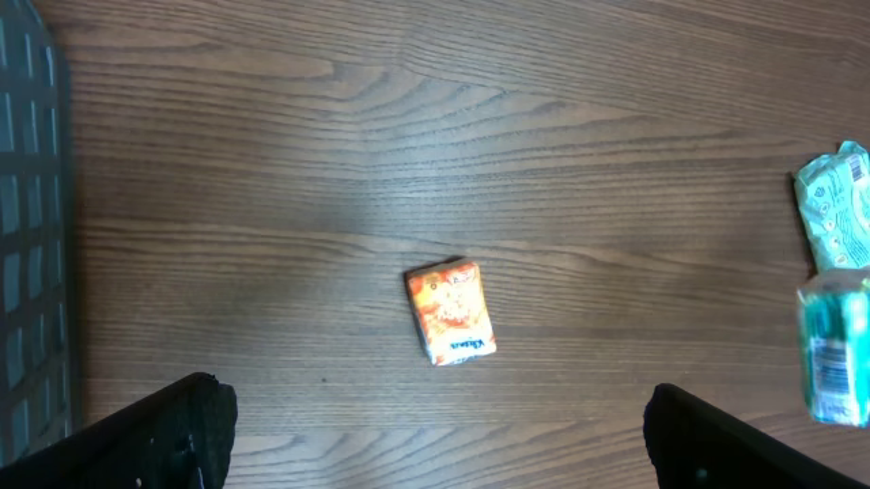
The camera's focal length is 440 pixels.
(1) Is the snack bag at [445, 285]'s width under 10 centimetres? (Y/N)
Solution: Y.
